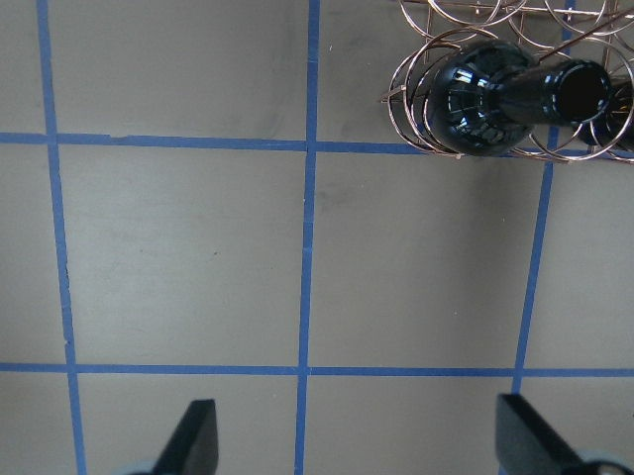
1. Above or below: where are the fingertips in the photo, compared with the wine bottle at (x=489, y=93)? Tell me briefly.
In the photo, the fingertips are below the wine bottle at (x=489, y=93).
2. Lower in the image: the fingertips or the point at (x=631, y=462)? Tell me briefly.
The point at (x=631, y=462) is lower in the image.
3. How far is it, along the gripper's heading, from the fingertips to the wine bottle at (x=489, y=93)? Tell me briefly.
The gripper's remaining advance to be level with the wine bottle at (x=489, y=93) is 11.0 centimetres.
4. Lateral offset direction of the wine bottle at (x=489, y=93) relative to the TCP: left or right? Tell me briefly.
Compared with the jaws, the wine bottle at (x=489, y=93) is off to the right.
